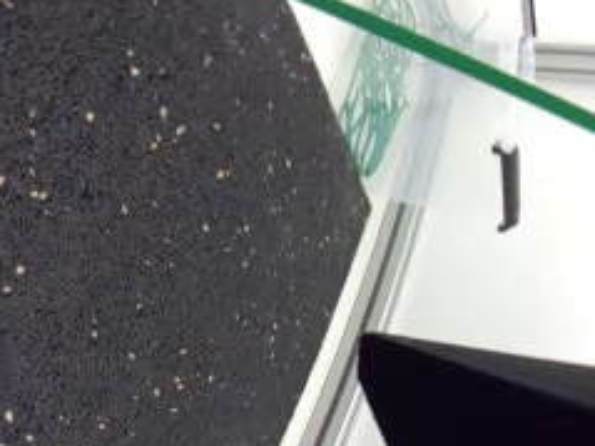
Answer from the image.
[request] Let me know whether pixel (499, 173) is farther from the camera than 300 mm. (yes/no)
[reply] Yes.
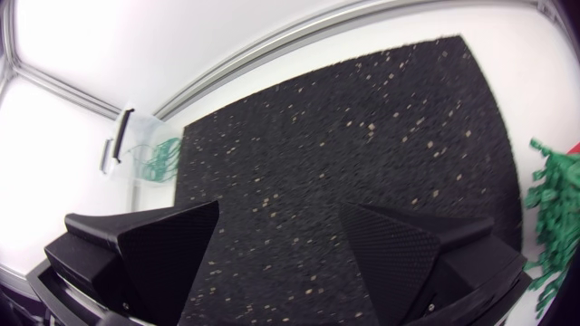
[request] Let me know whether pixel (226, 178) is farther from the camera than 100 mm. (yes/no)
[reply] Yes.
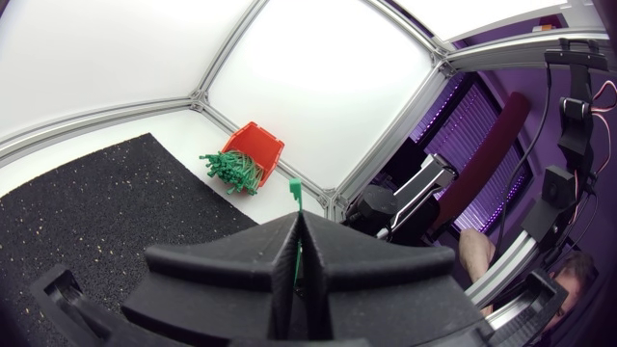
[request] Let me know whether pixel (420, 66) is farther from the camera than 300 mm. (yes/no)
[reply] Yes.
